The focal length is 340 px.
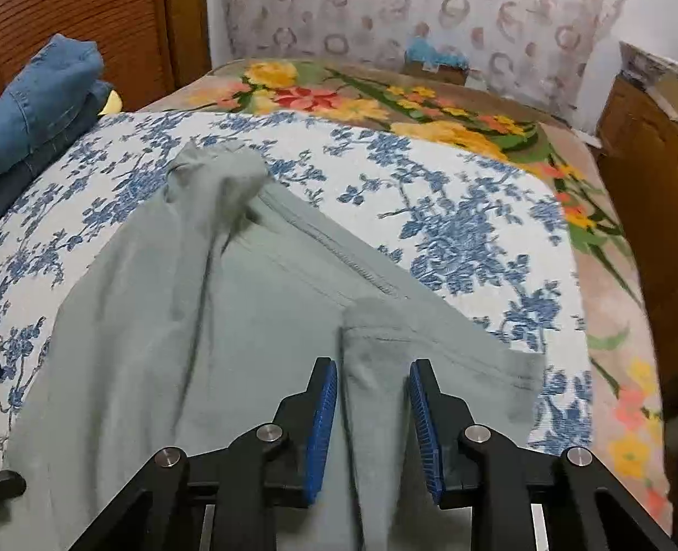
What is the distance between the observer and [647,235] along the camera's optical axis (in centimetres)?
91.7

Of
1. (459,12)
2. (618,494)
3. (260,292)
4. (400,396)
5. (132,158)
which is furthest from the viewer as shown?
(459,12)

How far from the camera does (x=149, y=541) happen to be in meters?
0.042

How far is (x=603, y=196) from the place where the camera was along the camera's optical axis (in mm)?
705

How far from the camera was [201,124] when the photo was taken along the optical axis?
0.285 m

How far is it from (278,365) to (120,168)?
0.772 ft

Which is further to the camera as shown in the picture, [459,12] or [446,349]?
[459,12]

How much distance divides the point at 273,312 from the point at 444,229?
0.364 ft

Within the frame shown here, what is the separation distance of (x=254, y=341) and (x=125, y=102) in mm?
1147

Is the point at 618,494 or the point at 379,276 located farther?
the point at 379,276

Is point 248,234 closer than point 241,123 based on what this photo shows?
Yes

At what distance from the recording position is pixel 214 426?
124 millimetres

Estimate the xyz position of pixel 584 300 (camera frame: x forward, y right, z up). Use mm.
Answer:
(480, 417, -40)

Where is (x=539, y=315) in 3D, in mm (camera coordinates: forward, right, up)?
(161, 106, -21)

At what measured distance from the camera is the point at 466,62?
1393mm

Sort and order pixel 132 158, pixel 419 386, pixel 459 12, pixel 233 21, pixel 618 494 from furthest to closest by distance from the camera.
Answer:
pixel 233 21 → pixel 459 12 → pixel 132 158 → pixel 419 386 → pixel 618 494

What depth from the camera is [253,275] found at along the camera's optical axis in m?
0.167

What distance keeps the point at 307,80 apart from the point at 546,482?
1.166 m

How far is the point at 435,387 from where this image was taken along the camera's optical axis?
9.6 centimetres

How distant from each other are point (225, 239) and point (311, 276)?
49mm

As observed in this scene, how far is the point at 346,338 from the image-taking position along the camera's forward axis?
0.150 m

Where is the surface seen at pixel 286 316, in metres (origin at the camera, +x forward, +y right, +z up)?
(0.157, -0.024, -0.019)

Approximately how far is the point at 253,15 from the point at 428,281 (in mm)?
2081
